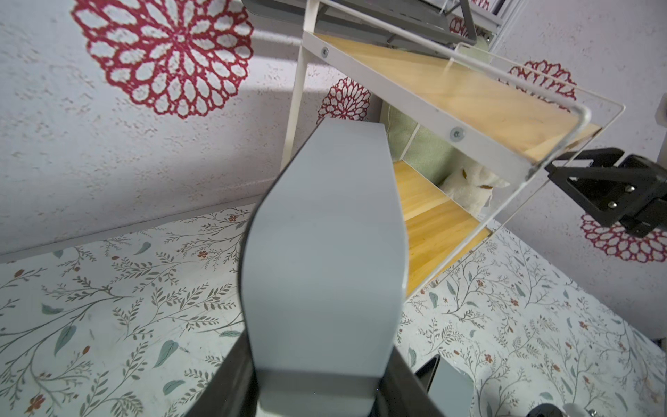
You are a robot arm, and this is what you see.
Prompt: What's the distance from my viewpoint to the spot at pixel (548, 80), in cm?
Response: Around 61.8cm.

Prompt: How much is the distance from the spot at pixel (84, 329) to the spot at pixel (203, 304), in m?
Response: Around 0.134m.

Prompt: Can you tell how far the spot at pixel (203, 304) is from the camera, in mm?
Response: Around 344mm.

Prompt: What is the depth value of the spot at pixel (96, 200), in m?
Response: Around 0.371m.

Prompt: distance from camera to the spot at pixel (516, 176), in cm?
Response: Around 11.1cm.

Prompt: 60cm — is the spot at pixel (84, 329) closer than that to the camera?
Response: Yes.

